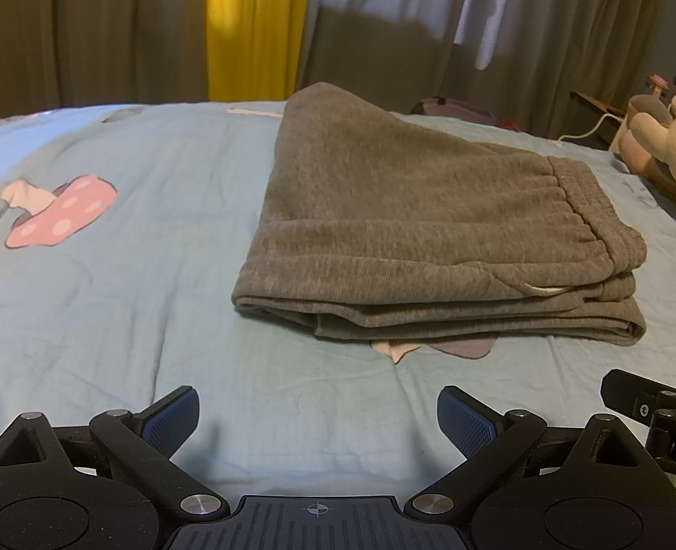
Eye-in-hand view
Which of the point at <429, 333> and the point at <593, 443> is at the front, depth-wise?
[a] the point at <593, 443> [b] the point at <429, 333>
a
Quick one: depth of the point at <254, 225>?
[a] 52 cm [b] 91 cm [c] 30 cm
c
Tell me how far into the scene the point at <170, 170> sits, measured from the camera.
[a] 63 cm [b] 34 cm [c] 117 cm
b
In this image, which is closer: the point at <366, 538> or the point at <145, 257>?
[a] the point at <366, 538> [b] the point at <145, 257>
a
How far is the point at <191, 71> from where the picture was taken?
[a] 160 cm [b] 41 cm [c] 64 cm [d] 101 cm
d
Tell me how far it is between the point at <366, 538> and the point at <429, 333>.
[a] 13 cm [b] 45 cm [c] 30 cm [d] 20 cm
d
